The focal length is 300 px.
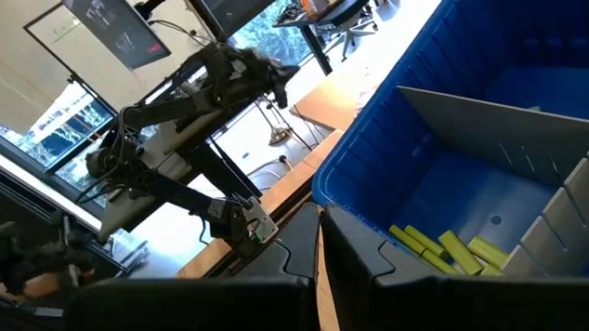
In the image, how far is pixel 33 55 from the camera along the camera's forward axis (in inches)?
87.46

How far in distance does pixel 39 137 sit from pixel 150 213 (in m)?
2.45

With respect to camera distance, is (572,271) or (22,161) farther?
(22,161)

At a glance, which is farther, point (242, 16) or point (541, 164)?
point (242, 16)

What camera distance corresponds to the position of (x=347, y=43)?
3204mm

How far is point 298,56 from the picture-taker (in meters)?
3.43

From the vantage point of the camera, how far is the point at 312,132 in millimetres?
2484

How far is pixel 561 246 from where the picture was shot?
0.30m

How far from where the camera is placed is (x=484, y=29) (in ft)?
1.63

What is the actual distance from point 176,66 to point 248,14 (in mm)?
905

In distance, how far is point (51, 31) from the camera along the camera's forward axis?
7.255ft

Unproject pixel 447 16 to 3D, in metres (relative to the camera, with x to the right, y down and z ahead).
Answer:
(0.240, -0.234, 0.469)

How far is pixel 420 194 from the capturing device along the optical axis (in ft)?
1.83

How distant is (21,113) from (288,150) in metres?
2.15

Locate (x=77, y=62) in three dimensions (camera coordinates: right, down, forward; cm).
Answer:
(-171.6, -81.2, 235.1)

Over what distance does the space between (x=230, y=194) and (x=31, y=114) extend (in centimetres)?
240.9

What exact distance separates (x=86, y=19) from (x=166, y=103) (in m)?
0.79

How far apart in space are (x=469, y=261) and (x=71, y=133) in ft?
10.47

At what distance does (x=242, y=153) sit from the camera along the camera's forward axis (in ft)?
9.76

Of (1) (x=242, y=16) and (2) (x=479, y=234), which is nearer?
(2) (x=479, y=234)

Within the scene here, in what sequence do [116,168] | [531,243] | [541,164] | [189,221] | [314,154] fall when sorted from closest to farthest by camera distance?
[531,243], [541,164], [116,168], [314,154], [189,221]

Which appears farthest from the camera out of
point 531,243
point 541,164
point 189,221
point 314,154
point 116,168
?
point 189,221

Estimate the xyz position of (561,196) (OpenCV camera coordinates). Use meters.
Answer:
(0.236, 0.027, 0.263)
